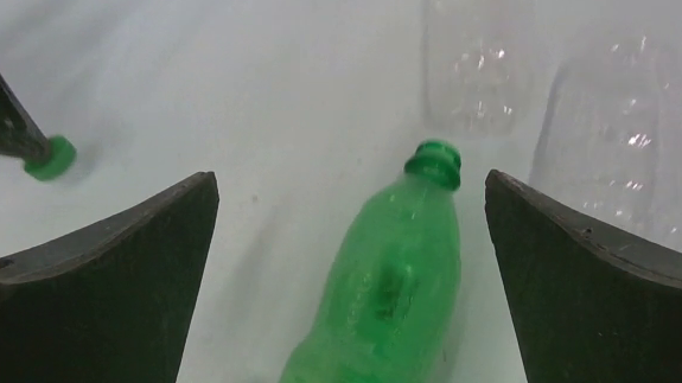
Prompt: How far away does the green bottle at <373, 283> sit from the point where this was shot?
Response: approx. 21.9 cm

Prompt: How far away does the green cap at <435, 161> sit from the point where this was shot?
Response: approx. 25.7 cm

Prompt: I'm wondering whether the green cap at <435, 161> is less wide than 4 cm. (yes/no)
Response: yes

